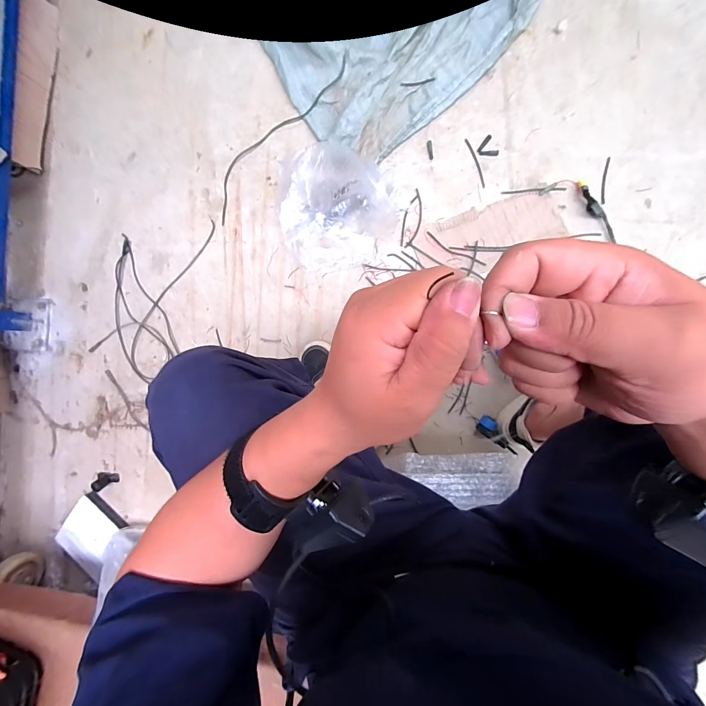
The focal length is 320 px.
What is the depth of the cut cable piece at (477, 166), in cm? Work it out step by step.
Endpoints: (466, 138), (485, 187)
Physical size: about 11.3 cm
Apparent size = sqrt((485 - 466)^2 + (187 - 138)^2) = 53 px
Depth = focal length * physical size / apparent size = 320 * 11.3 / 53 = 68.2 cm
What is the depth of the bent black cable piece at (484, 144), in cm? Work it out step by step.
Endpoints: (476, 150), (498, 150)
Physical size: about 4.9 cm
Apparent size = 498 - 476 = 22 px
Depth = focal length * physical size / apparent size = 320 * 4.9 / 22 = 71.3 cm
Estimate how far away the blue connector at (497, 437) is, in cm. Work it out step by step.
Endpoints: (475, 427), (517, 453)
Physical size: about 10.3 cm
Apparent size = sqrt((517 - 475)^2 + (453 - 427)^2) = 49 px
Depth = focal length * physical size / apparent size = 320 * 10.3 / 49 = 67.3 cm
